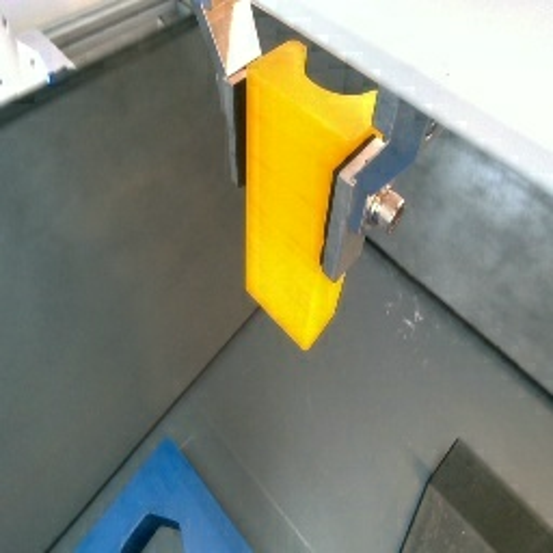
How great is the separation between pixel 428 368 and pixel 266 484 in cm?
19.5

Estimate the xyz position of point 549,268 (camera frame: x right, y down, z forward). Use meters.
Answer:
(0.290, -0.008, 0.348)

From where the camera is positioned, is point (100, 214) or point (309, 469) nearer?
point (100, 214)

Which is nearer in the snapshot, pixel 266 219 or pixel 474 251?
pixel 266 219

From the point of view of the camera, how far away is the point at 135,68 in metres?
0.280

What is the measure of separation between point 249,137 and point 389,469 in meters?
0.270

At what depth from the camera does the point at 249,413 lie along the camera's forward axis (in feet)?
1.056

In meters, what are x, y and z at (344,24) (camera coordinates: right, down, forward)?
(0.018, -0.046, 0.080)

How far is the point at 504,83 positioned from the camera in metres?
0.063

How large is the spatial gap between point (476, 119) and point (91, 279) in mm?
270

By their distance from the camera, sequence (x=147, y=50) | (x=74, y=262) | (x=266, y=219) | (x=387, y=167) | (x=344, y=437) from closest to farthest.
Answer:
(x=387, y=167)
(x=266, y=219)
(x=74, y=262)
(x=147, y=50)
(x=344, y=437)

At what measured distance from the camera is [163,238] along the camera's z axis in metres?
0.299

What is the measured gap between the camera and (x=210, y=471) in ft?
0.970

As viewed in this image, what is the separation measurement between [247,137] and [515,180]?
0.350 meters

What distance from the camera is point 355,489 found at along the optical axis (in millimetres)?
300

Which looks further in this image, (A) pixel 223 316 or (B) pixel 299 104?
(A) pixel 223 316

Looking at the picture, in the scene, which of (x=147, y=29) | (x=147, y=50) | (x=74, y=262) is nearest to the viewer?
(x=74, y=262)

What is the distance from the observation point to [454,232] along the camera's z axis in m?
0.383

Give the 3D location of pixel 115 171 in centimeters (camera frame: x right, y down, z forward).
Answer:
(-12.6, -6.5, 27.3)

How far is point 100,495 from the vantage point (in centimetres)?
28.0

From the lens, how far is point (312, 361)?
1.152ft

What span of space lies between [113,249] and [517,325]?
405 mm

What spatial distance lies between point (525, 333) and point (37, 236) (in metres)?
0.459
